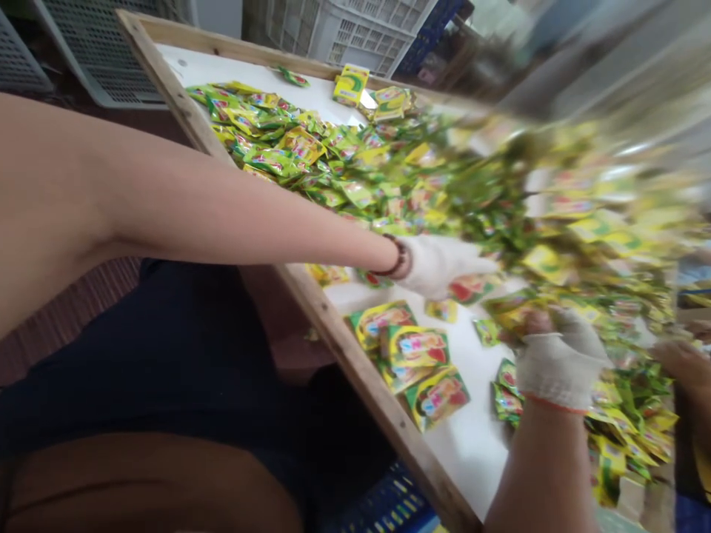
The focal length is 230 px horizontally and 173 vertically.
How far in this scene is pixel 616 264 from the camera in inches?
17.30

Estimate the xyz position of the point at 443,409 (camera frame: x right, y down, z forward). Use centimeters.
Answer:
(10.0, 21.6, 27.0)

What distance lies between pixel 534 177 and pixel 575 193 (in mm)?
80

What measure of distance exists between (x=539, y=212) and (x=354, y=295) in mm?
421

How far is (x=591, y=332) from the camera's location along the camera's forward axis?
9.39 inches

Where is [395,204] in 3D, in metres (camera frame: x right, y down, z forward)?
(0.061, -0.128, 0.362)

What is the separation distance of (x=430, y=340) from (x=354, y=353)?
0.099 m

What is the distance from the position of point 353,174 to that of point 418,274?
0.800 feet

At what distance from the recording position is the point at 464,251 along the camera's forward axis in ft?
0.869

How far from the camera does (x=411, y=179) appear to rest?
14.93 inches

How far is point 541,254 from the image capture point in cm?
46.7

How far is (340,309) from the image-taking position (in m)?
0.282

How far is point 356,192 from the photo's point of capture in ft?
1.099

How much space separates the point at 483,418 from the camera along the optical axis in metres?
0.318

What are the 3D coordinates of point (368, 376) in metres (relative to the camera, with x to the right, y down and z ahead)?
(0.013, 0.148, 0.239)

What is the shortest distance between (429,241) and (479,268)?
0.072 metres

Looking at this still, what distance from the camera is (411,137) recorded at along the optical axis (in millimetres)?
486
